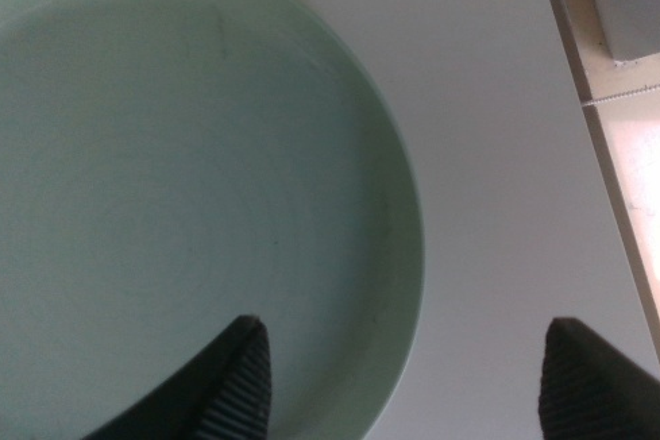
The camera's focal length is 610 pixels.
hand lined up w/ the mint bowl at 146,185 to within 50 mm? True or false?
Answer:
false
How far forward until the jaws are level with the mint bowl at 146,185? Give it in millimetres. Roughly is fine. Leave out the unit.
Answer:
85
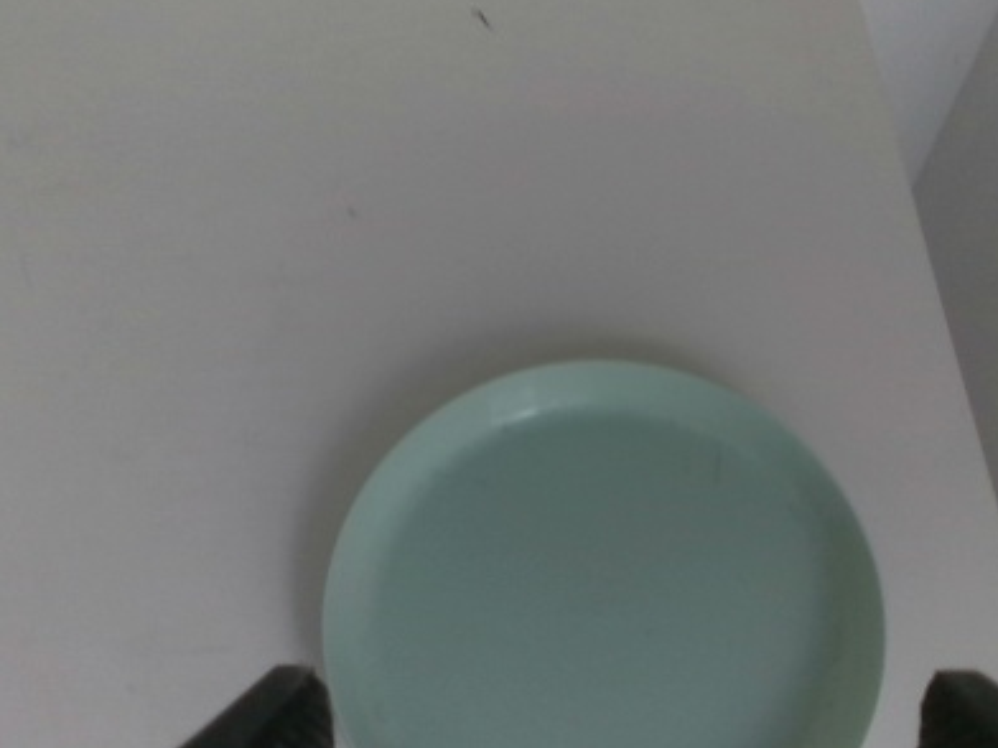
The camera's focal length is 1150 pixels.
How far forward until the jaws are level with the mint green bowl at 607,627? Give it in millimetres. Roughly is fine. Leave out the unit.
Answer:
250
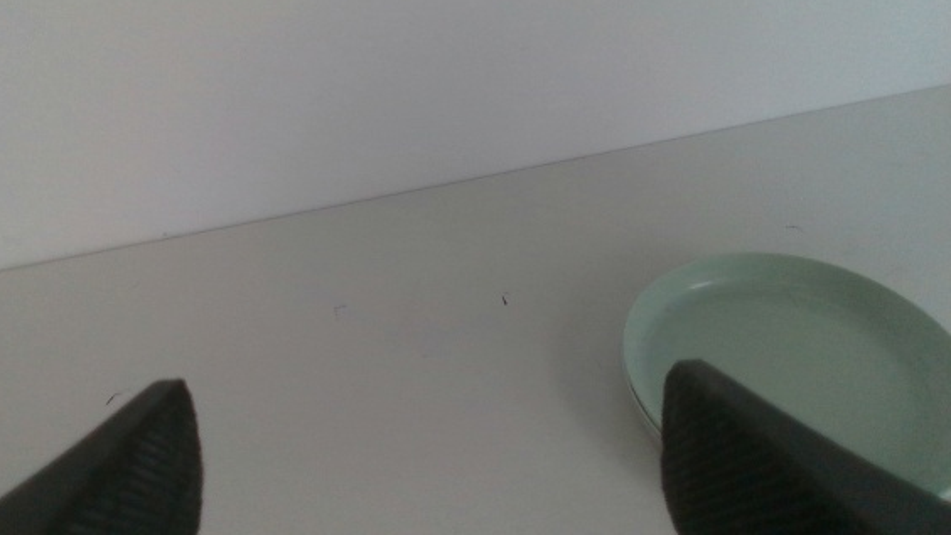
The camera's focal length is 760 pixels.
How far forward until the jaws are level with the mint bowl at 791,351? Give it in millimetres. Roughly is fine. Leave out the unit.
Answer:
331
